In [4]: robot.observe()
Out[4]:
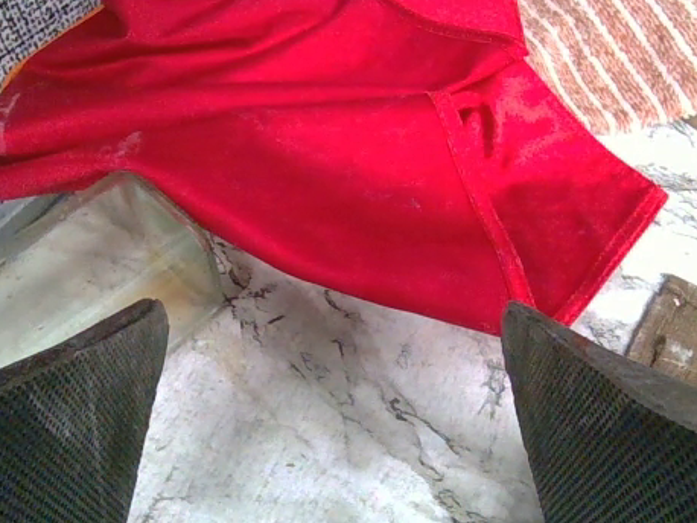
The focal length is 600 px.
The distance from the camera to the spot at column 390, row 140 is 233 mm.
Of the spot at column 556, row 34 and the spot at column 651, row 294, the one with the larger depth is the spot at column 556, row 34.
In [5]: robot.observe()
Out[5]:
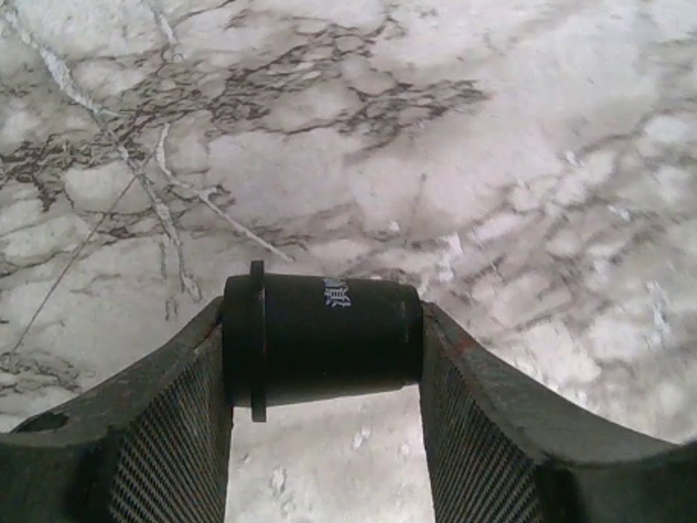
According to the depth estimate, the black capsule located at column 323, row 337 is 126 mm from the camera.
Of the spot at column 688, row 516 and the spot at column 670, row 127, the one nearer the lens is the spot at column 688, row 516.
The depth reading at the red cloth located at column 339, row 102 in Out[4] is 240 mm.
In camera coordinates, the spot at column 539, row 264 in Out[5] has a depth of 249 mm.
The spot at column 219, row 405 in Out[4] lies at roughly 222 mm from the camera.
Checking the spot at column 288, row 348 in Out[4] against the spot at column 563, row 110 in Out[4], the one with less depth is the spot at column 288, row 348 in Out[4].
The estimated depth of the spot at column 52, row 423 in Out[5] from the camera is 77 mm.
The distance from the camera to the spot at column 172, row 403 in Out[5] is 87 mm.
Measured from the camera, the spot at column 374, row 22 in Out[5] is 265 mm away.
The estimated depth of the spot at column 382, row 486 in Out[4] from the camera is 210 mm.
